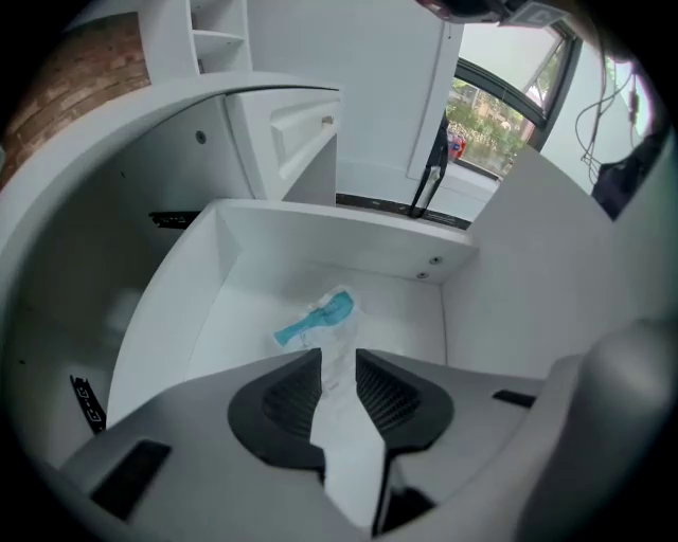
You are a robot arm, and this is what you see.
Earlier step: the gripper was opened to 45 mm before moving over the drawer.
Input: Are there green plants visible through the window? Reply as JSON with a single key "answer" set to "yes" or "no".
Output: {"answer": "yes"}
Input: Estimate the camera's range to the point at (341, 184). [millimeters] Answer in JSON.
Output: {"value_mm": 883}
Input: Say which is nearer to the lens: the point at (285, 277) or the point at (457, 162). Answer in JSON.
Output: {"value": "point at (285, 277)"}
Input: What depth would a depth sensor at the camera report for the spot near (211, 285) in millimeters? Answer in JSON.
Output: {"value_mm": 153}
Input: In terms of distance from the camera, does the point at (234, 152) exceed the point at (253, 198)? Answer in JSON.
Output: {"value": false}
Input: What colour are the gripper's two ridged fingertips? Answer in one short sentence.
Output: The gripper's fingertips are black.
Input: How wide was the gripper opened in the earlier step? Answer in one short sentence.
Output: The gripper was opened to 45 mm.
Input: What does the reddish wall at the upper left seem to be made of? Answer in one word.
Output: Brick
